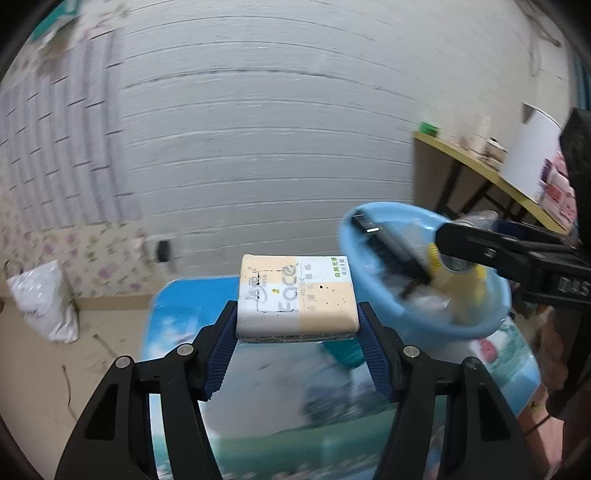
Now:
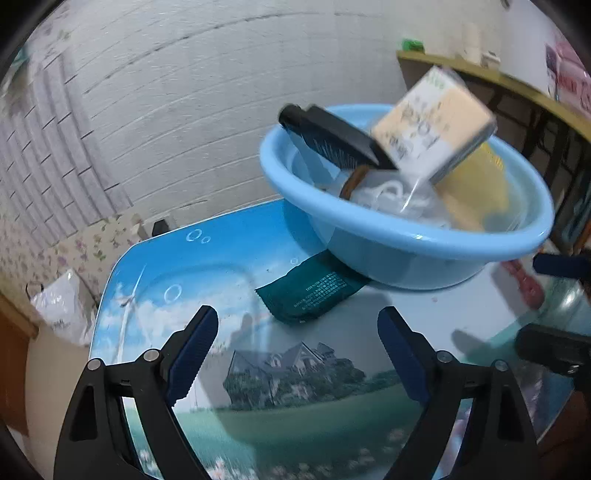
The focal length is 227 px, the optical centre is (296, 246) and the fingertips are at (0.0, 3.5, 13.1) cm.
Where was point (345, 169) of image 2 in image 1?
[394, 271]
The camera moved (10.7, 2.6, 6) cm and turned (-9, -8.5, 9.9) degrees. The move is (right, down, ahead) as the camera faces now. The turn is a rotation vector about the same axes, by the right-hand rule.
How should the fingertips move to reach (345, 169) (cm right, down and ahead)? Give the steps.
Same point in image 1: (394, 271)
Lens distortion: too large to triangulate
Depth by eye ~ 15.7 cm
Right of the camera ~ 3.6 cm
Down from the camera ~ -5.7 cm
Offset = (right, down, depth) - fingertips = (3.6, -5.7, 15.7) - (0.0, 3.5, 13.1) = (3.6, -9.2, 2.6) cm
If I closed now, would that point be between the fingertips? no
